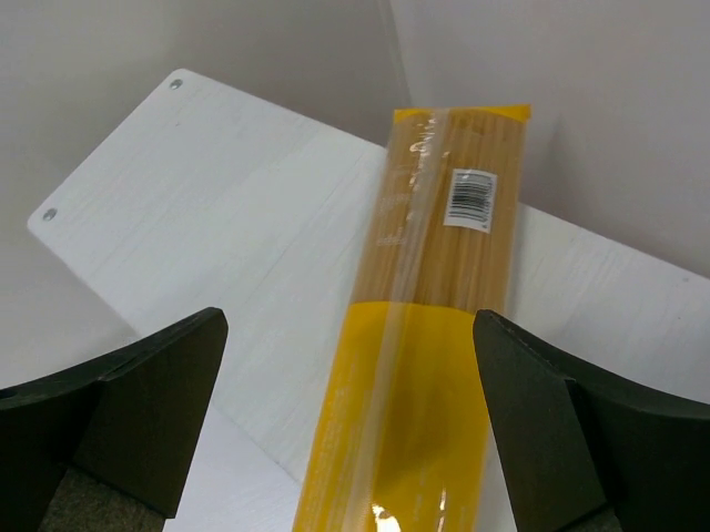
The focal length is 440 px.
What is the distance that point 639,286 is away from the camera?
0.221m

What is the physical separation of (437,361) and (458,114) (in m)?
0.151

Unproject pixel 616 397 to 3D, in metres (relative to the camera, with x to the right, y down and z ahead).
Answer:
(0.043, 0.023, 0.073)

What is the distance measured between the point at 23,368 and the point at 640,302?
80.4 centimetres

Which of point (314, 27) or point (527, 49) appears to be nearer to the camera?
point (527, 49)

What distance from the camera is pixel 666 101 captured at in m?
0.230

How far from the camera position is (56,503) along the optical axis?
0.072 m

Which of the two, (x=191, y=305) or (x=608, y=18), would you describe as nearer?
(x=608, y=18)

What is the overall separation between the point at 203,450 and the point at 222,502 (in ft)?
0.250

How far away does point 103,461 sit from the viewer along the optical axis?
82mm

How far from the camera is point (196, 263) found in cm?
29.7

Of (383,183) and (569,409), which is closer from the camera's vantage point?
(569,409)

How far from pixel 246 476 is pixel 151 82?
1.606ft

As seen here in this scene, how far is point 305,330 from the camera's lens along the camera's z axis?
25.4 cm

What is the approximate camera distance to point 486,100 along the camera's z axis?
0.401m

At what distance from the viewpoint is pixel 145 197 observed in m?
0.340

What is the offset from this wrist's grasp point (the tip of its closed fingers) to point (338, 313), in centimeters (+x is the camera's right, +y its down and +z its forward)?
(-0.9, 1.0, 10.5)

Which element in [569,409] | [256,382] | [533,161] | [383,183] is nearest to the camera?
[569,409]

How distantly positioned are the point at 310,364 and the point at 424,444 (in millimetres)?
84

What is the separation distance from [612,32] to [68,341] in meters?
0.764

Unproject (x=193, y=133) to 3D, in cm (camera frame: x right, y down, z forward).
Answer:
(-14.2, -10.7, 35.9)

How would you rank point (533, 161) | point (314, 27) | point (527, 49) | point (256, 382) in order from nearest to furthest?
point (256, 382) < point (527, 49) < point (533, 161) < point (314, 27)

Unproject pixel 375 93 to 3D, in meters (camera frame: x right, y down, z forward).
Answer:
(0.013, -0.215, 0.551)

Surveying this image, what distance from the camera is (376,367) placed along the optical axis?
206 millimetres

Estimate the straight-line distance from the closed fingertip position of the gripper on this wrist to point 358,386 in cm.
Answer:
6.9

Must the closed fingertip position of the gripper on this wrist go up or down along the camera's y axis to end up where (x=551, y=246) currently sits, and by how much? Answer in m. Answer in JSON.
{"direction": "up", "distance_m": 0.028}

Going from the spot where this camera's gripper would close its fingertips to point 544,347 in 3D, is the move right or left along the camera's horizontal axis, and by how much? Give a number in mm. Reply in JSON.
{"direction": "right", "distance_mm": 49}
